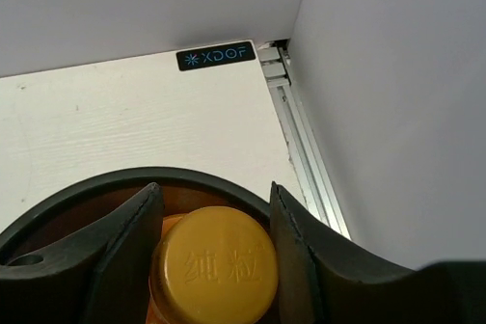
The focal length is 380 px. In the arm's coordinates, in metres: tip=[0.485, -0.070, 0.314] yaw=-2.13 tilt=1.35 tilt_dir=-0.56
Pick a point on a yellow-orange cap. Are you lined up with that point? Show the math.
Yellow-orange cap: pixel (215, 269)
Where the gripper would land if lowered straight down: (214, 287)
Error right in the picture ≈ 0.000 m
Error up in the picture ≈ -0.034 m (measured parallel to the ground, though from here the point appears above the landing spot)
Picture right, in the arm's axes = (cos(yaw), sin(yaw)) = (cos(-2.13), sin(-2.13)) = (-0.531, -0.848)
Picture up, in the arm's axes = (-sin(yaw), cos(yaw)) = (0.848, -0.531)
Move = error right × picture right + error up × picture up = 0.000 × (-0.531, -0.848) + (-0.034) × (0.848, -0.531) = (-0.029, 0.018) m
Goal = tip + move = (0.485, -0.070) + (-0.029, 0.018) = (0.456, -0.052) m
Length of the move = √((-0.029)² + 0.018²) = 0.034 m
Lined up (within 0.02 m)? 0.034 ≥ 0.02, so no
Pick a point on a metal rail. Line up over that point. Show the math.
Metal rail: pixel (305, 146)
Where the gripper would land if lowered straight down: (214, 287)
Error right in the picture ≈ 0.117 m
Error up in the picture ≈ 0.188 m
Picture right, in the arm's axes = (cos(yaw), sin(yaw)) = (cos(-2.13), sin(-2.13)) = (-0.531, -0.848)
Picture up, in the arm's axes = (-sin(yaw), cos(yaw)) = (0.848, -0.531)
Move = error right × picture right + error up × picture up = 0.117 × (-0.531, -0.848) + 0.188 × (0.848, -0.531) = (0.097, -0.199) m
Goal = tip + move = (0.485, -0.070) + (0.097, -0.199) = (0.582, -0.269) m
Length of the move = √(0.097² + (-0.199)²) = 0.221 m
Lined up before the move (within 0.02 m)? 0.221 ≥ 0.02, so no
